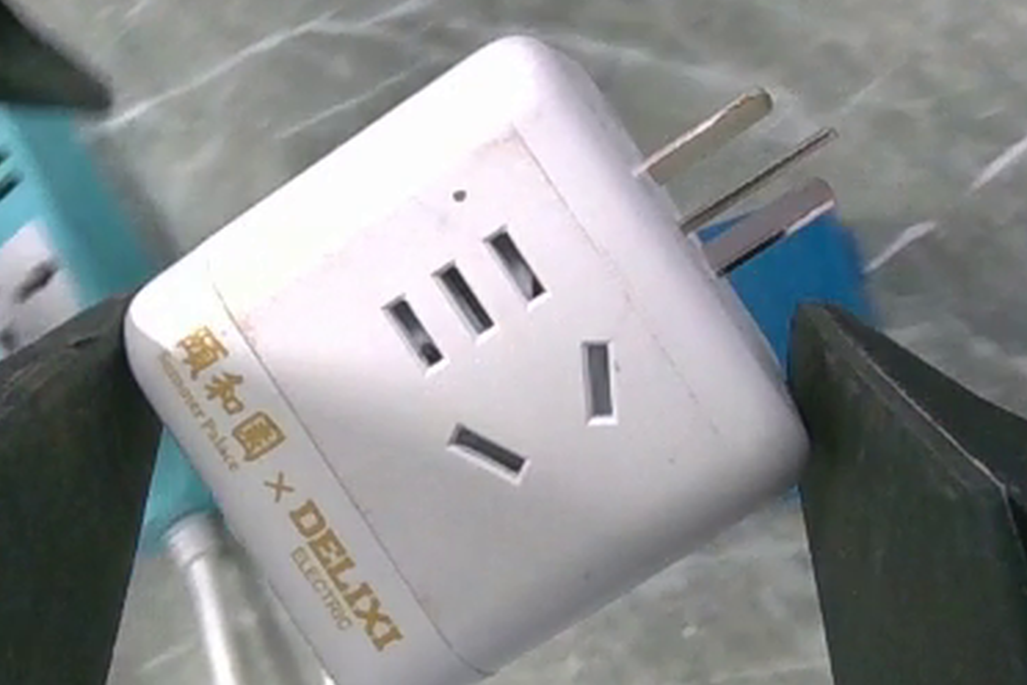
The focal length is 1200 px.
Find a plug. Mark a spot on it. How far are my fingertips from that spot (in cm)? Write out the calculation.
Where the fingertips would meet: pixel (485, 327), depth ≈ 14.9 cm
Plug: pixel (456, 368), depth ≈ 12.4 cm
Ahead = object depth - fingertip depth = 12.4 - 14.9 = -2.5 cm
Right of the fingertips ≈ -0.2 cm
Down from the fingertips ≈ 0.1 cm
Distance = √(ahead² + right² + down²) = √((-2.5)² + (-0.2)² + 0.1²) = 2.5 cm
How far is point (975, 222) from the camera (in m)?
0.297
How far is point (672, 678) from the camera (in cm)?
30.5
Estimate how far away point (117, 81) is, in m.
0.394
